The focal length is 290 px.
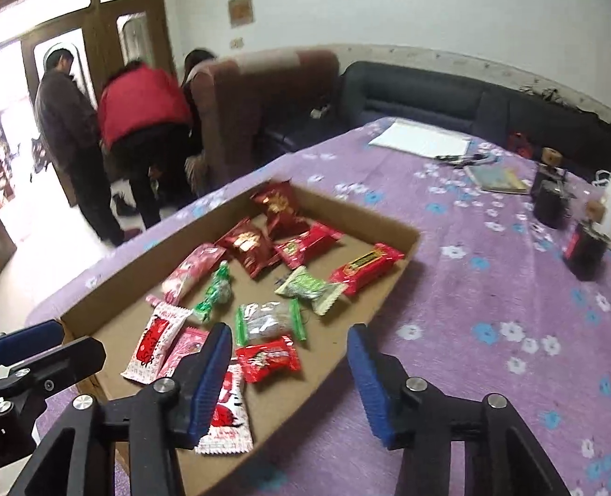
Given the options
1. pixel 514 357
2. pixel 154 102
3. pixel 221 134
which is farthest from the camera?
pixel 221 134

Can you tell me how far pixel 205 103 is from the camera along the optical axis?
3.808 ft

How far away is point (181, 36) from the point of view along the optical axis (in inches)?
90.86

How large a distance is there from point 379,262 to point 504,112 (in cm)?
133.8

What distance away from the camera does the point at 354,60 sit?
1575 millimetres

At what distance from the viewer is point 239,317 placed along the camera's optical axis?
22.0cm

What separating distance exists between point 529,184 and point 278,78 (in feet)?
4.296

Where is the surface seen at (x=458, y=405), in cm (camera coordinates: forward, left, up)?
(6.7, -4.6, -4.6)

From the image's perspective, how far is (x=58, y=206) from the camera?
2.229 meters

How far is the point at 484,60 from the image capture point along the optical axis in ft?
3.574

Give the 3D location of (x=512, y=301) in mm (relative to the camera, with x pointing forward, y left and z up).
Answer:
(227, -205, -51)

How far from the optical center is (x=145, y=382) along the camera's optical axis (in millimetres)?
177

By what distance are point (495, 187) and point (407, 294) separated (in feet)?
0.983

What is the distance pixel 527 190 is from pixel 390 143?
0.932 ft

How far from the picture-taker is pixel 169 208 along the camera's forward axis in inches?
54.12

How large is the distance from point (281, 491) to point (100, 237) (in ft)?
6.390

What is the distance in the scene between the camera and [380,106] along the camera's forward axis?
139.9 centimetres

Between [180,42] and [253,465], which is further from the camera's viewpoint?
[180,42]

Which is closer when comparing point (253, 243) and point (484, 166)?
point (253, 243)

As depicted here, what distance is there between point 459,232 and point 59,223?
2979 mm

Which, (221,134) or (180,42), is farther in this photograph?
(180,42)

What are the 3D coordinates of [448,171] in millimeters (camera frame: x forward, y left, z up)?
(445, -249, 132)

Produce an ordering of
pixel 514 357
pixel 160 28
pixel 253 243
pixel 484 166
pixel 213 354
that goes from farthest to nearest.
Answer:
1. pixel 160 28
2. pixel 484 166
3. pixel 253 243
4. pixel 514 357
5. pixel 213 354
